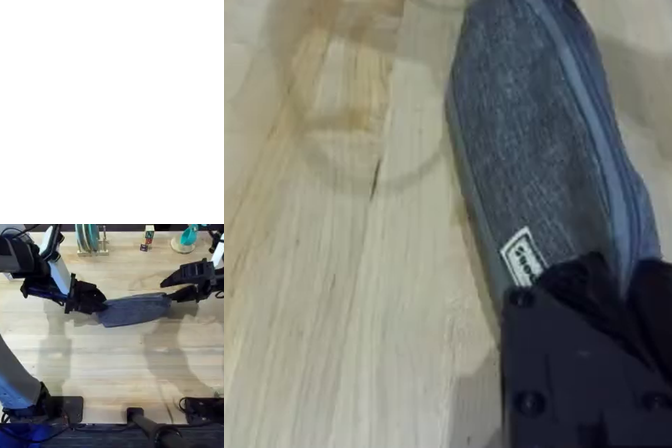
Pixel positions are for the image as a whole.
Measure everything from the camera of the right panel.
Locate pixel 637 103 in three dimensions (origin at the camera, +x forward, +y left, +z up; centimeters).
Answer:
(35.6, -13.3, 8.5)

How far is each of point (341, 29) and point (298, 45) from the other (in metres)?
0.033

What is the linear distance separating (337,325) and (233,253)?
2.68 inches

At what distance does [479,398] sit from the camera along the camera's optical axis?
238mm

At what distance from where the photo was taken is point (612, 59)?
38.2cm

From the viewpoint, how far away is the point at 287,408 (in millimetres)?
233

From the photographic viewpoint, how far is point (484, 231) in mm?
254

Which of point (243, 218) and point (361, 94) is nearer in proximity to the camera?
point (243, 218)

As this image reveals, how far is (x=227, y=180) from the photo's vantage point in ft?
0.981

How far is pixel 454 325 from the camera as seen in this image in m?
0.257

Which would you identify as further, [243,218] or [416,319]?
[243,218]

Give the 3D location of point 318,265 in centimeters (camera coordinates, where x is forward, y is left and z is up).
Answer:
(27.2, 6.6, -2.2)

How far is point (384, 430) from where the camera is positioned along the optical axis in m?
0.229

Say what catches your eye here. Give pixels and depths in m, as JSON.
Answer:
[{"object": "bag", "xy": [538, 125], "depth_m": 0.232}]

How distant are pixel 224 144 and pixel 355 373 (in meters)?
0.160

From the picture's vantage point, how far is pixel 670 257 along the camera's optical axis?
28.5cm

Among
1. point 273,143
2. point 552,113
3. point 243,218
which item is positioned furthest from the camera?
point 273,143

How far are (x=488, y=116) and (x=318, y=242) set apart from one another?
11.0cm
